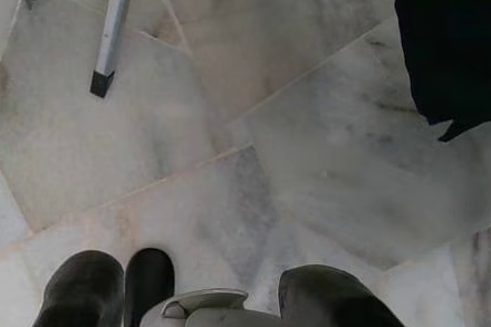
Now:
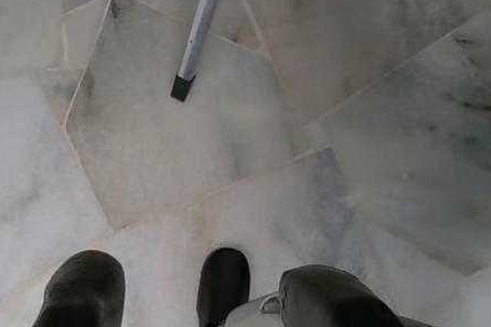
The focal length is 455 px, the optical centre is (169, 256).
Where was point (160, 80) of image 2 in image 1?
[78, 76]
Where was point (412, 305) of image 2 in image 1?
hidden
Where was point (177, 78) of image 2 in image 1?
[96, 74]
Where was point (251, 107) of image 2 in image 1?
[173, 105]
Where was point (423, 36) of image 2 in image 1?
[339, 37]
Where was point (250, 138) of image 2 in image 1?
[172, 136]
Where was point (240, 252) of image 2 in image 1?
[164, 252]
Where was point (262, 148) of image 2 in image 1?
[185, 147]
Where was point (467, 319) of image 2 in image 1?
hidden
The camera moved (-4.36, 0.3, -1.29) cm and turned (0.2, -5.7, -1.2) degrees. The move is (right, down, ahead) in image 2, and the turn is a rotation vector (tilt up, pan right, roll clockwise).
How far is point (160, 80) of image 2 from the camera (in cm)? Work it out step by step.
Match in image 1: (78, 76)
Lens distortion: small
Corrected for the turn = (78, 76) rotated by (-0.2, 5.7, 1.2) degrees = (128, 79)
Parallax in x = 128 − 160 = -32 px
Pixels from centre = 128 − 169 = -41 px
Depth = (focal length × move right − pixels from centre × move ahead) / parallax = (455 × (-4.36) − (-41) × (-1.29)) / (-32) = (-1983.8 − 52.89) / (-32) = -2036.69 / (-32) = 63.6 cm
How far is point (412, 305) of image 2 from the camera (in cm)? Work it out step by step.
Match in image 1: hidden, so can't triangulate
Depth by eye ≈ 64.8 cm
